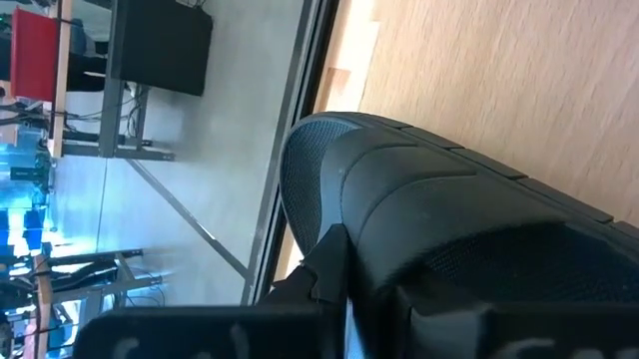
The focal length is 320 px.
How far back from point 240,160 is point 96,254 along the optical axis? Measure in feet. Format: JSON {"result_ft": 4.2}
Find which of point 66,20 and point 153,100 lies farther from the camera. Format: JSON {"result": "point 153,100"}
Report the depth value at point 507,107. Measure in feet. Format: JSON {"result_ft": 0.9}
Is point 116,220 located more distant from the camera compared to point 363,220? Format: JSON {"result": true}
